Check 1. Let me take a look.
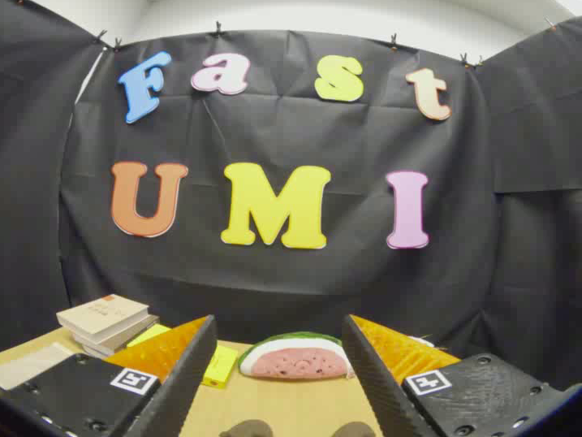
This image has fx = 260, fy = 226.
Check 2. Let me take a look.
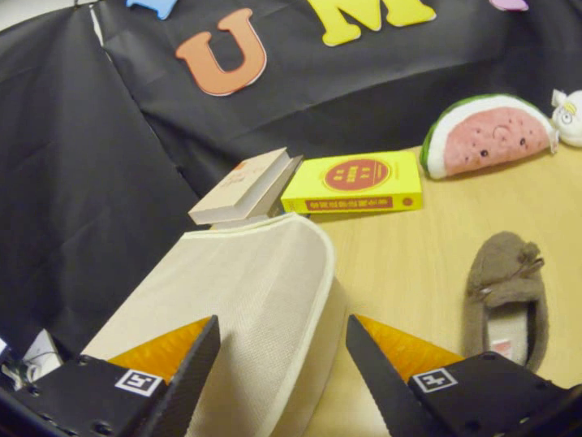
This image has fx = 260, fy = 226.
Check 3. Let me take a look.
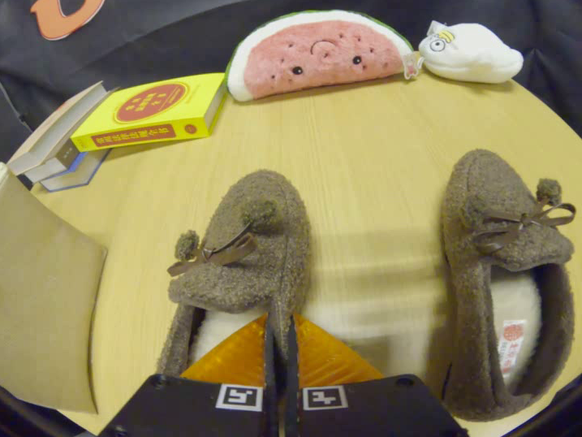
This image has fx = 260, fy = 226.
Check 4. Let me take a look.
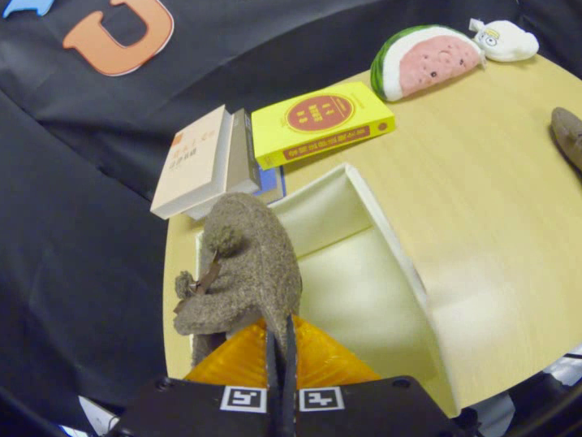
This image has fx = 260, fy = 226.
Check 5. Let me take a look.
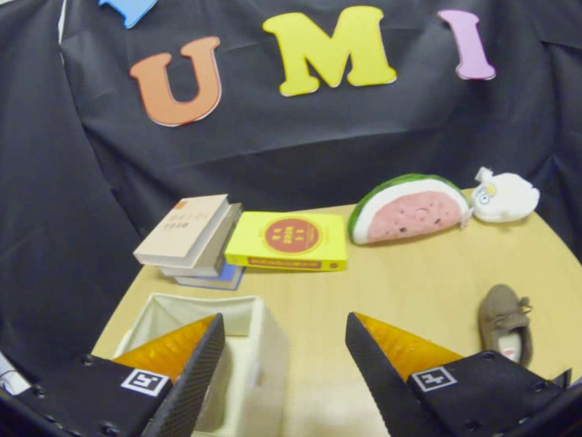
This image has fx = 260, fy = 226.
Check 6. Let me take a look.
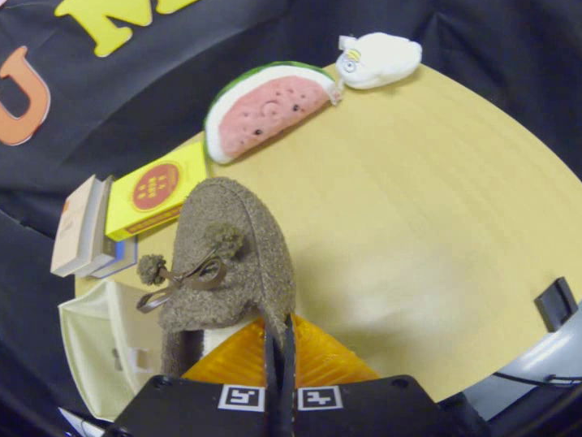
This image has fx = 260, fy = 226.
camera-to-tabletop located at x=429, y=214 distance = 33.5 centimetres
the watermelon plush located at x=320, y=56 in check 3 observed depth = 30.1 centimetres
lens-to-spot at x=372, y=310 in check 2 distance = 30.8 centimetres
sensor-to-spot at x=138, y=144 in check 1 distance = 86.3 centimetres
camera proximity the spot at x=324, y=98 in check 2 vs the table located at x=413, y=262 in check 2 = The table located at x=413, y=262 in check 2
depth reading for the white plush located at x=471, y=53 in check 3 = 24.8 centimetres
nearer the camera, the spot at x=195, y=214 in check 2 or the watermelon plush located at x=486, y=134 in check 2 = The watermelon plush located at x=486, y=134 in check 2
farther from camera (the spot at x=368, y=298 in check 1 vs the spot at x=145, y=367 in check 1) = The spot at x=368, y=298 in check 1
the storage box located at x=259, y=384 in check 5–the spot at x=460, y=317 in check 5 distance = 36.1 centimetres
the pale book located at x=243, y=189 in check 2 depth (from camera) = 54.2 centimetres
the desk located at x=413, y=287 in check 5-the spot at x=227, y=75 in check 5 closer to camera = The desk located at x=413, y=287 in check 5
